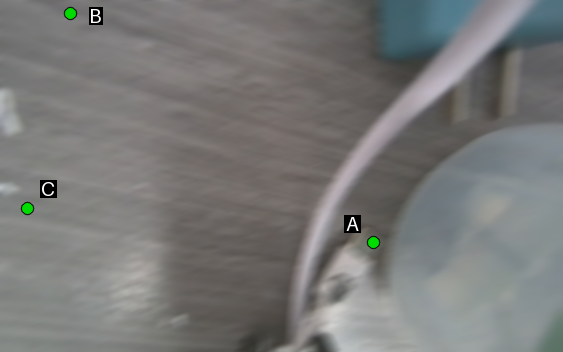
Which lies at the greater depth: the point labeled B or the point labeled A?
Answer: The farther one is the point labeled A.
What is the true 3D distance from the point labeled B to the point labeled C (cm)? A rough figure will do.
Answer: Somewhere around 4 cm.
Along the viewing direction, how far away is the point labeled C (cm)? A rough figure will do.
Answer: 7 cm from the camera.
